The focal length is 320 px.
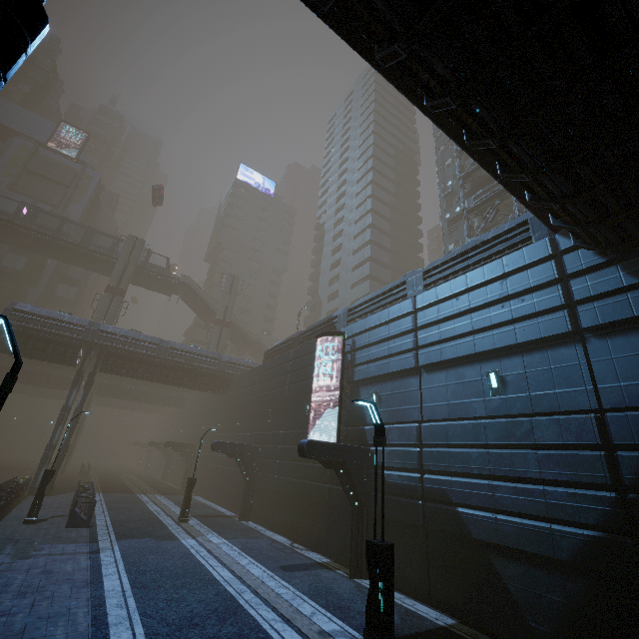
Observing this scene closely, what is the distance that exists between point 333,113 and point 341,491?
84.1 meters

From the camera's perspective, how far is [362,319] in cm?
1920

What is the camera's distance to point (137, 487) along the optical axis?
1383 inches

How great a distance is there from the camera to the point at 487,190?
2894 centimetres

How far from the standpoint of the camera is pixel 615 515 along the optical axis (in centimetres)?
770

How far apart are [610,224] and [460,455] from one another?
27.0ft

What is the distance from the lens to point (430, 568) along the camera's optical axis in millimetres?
11172

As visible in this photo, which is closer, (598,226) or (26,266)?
(598,226)

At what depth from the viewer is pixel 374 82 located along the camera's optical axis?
6228 centimetres

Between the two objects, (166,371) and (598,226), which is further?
(166,371)

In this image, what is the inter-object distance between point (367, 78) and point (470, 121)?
75387mm

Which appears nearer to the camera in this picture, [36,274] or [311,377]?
[311,377]

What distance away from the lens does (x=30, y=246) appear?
4097 cm

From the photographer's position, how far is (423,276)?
1602 cm

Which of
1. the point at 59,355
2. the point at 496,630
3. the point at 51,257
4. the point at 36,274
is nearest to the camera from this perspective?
the point at 496,630

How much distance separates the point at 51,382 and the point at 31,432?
39199mm

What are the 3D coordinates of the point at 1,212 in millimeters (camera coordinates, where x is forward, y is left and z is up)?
(37969, 37791, 12755)

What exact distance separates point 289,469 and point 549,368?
15.7 m

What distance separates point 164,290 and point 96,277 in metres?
32.4

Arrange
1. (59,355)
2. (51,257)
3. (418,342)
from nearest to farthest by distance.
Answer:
(418,342), (59,355), (51,257)

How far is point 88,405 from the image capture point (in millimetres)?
43281

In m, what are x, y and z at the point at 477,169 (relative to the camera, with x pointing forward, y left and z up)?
(30.59, -15.15, 14.39)

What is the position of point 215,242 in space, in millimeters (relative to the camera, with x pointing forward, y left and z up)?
(70438, 23002, 17059)
